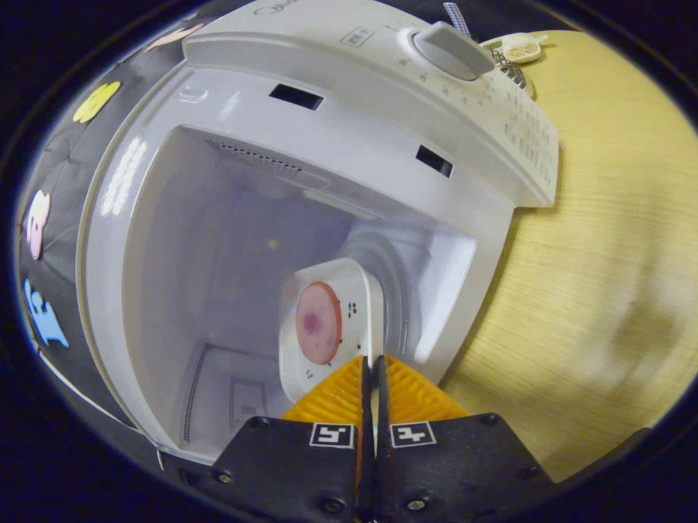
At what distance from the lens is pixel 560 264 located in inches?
4.45

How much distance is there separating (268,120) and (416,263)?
153 mm

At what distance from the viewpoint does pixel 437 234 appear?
0.554 feet

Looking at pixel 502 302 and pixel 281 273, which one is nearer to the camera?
pixel 502 302

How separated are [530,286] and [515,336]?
0.042 meters

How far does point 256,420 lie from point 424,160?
15.3 cm

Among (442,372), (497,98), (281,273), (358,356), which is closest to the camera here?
(497,98)

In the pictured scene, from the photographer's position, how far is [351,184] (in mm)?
115

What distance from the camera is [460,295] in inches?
5.66

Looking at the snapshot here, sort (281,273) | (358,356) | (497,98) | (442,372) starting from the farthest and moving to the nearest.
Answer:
(281,273) → (442,372) → (358,356) → (497,98)

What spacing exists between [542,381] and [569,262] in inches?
3.56

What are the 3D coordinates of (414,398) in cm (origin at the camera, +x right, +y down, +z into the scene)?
(2.8, 6.9, 8.8)

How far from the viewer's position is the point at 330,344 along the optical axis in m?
0.174

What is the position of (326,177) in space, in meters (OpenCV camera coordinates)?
(-0.012, -0.049, 0.116)

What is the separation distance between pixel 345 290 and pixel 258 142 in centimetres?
12.3

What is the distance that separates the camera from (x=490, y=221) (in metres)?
0.138

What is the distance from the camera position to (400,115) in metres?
0.094

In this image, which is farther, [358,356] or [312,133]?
[358,356]

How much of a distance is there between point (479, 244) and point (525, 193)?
0.167 ft

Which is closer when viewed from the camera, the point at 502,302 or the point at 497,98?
the point at 497,98

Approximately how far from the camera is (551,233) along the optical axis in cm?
12.3

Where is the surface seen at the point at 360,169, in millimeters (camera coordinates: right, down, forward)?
(5, -49, 105)

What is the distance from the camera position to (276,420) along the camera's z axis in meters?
0.064
